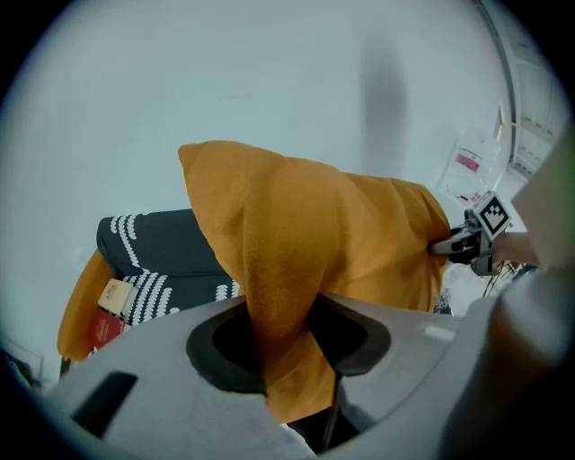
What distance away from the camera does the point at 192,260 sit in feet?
1.660

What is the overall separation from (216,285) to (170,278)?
255 mm

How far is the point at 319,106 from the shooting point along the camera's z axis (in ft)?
1.098

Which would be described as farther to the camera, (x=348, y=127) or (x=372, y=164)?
(x=372, y=164)

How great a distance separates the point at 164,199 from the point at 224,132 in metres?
0.330

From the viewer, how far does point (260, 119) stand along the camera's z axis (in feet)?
1.100

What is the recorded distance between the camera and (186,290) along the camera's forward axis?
0.486 m

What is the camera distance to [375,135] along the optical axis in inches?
16.43

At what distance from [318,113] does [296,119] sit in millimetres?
73

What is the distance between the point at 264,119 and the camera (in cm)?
33.8

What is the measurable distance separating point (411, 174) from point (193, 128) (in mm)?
994

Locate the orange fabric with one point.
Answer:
(278, 305)

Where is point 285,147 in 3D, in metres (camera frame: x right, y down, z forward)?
(-0.013, -0.264, 0.405)

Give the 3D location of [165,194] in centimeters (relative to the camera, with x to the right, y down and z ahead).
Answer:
(-45.2, -12.4, 38.8)

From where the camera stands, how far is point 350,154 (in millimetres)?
456

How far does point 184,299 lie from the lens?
0.455 m

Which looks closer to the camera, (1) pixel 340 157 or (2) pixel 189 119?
(2) pixel 189 119
